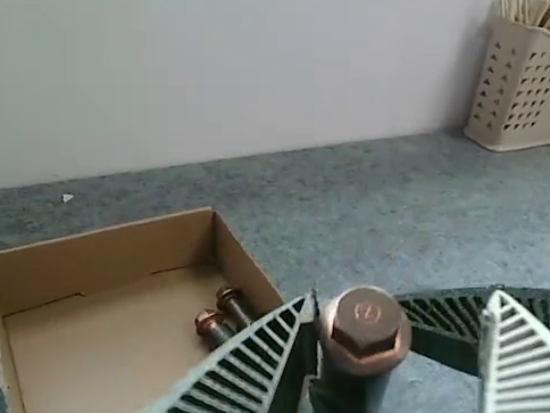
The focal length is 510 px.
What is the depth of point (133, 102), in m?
0.47
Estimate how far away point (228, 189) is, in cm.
50.6
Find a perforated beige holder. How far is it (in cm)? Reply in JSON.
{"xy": [534, 74], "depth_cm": 63.4}
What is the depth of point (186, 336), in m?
0.35
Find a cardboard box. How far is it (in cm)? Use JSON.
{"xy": [90, 311], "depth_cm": 35.4}
